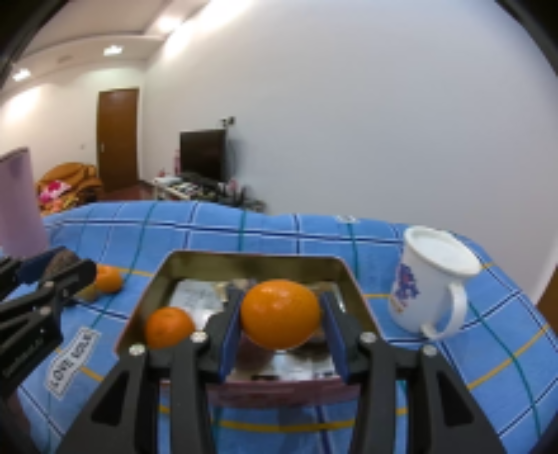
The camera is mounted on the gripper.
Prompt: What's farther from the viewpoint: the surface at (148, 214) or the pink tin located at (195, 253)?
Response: the surface at (148, 214)

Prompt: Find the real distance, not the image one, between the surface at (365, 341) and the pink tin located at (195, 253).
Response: 8.1 in

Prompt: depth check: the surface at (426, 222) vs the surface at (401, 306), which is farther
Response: the surface at (426, 222)

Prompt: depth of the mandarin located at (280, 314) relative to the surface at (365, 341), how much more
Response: 0.8 in

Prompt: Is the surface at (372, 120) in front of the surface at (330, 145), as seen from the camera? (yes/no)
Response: yes

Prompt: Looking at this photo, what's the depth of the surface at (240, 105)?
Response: 57.9 in

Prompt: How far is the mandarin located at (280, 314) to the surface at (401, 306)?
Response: 6.9 in

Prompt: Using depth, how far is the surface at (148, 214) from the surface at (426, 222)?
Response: 45.2 in

